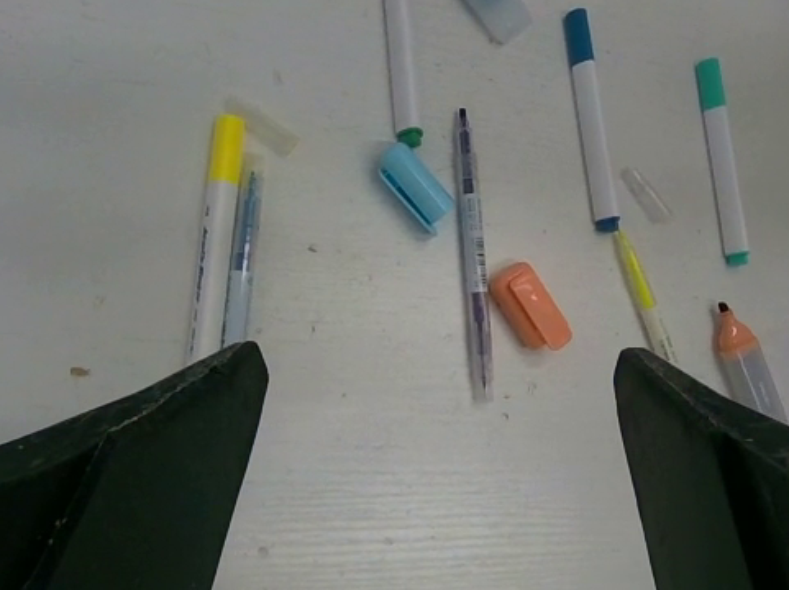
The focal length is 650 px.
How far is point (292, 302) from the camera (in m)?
0.29
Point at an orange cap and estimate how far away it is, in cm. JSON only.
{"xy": [522, 297], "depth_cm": 30.9}
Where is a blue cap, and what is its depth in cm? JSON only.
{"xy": [404, 174], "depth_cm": 29.3}
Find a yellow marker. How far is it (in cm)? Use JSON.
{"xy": [642, 290], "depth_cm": 34.4}
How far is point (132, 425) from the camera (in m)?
0.09
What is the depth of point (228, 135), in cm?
27.7
